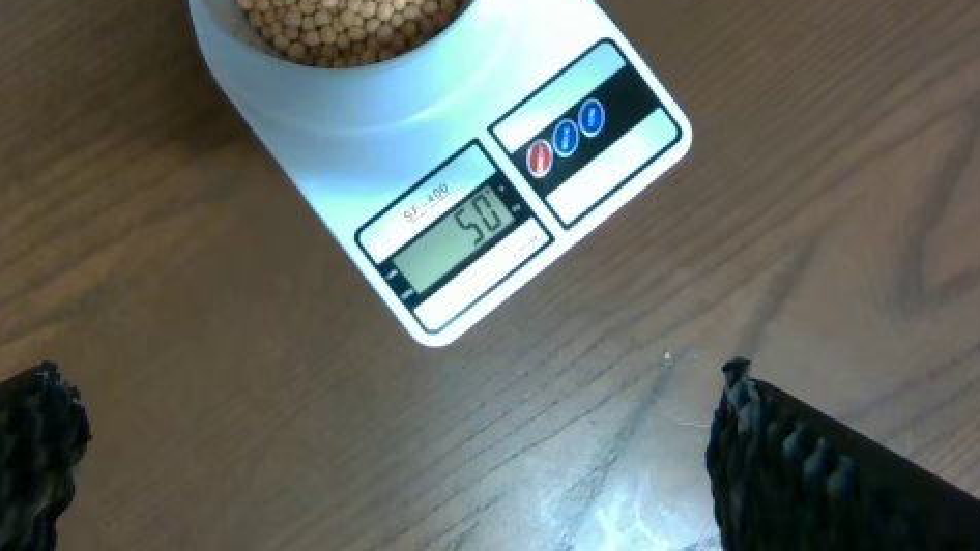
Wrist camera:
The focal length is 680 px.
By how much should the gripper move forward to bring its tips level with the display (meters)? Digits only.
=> 0.179
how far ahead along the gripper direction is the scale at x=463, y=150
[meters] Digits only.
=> 0.192
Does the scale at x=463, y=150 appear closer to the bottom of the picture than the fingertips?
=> no
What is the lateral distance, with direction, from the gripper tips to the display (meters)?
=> right: 0.034
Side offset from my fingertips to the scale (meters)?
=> right: 0.027
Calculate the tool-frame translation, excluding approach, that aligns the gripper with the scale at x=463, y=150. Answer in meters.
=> right: 0.027 / down: 0.043
